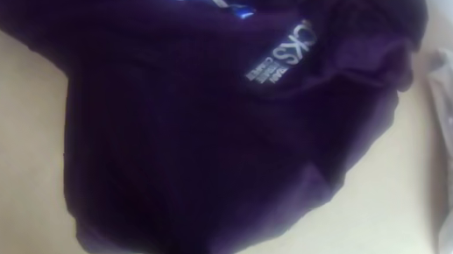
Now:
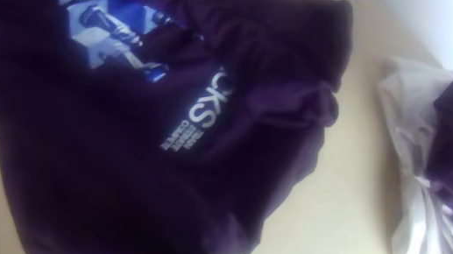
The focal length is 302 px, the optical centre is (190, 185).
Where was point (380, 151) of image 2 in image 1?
[430, 143]
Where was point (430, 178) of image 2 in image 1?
out of view
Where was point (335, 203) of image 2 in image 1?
[389, 193]
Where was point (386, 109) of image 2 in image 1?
[437, 100]
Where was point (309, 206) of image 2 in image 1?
[365, 194]
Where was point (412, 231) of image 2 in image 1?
out of view
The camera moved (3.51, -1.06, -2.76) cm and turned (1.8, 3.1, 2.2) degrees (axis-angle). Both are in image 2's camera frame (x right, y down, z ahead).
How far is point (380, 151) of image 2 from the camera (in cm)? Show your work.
Same point in image 1: (430, 143)
Lens distortion: too large to triangulate
Depth ~ 31.6 cm
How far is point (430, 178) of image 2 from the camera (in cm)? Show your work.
Same point in image 1: out of view, so can't triangulate
Depth ~ 22.8 cm
